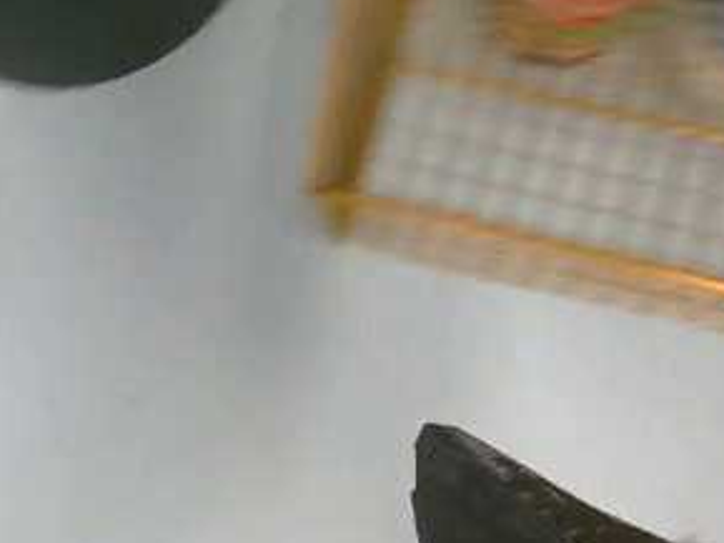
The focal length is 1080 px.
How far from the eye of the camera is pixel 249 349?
0.440 m

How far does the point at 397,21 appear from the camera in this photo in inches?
16.87

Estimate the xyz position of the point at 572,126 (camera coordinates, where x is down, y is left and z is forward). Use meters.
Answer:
(-0.055, -0.078, 0.441)

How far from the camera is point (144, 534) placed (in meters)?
0.429

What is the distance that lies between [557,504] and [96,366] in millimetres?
350

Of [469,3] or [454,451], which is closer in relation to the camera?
[454,451]

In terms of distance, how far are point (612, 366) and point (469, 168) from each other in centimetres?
9.3

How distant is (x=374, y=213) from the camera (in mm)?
445

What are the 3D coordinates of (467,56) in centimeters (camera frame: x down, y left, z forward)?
(-8.5, -3.9, 45.1)

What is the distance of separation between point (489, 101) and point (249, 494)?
0.183m

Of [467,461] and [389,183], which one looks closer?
[467,461]

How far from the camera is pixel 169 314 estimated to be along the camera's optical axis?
443 millimetres

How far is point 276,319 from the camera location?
1.447 feet

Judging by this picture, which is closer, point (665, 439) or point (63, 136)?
point (665, 439)

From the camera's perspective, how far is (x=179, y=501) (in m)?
0.431

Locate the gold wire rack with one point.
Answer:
(677,218)

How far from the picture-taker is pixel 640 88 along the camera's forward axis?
440 mm

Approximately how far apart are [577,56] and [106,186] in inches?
7.58
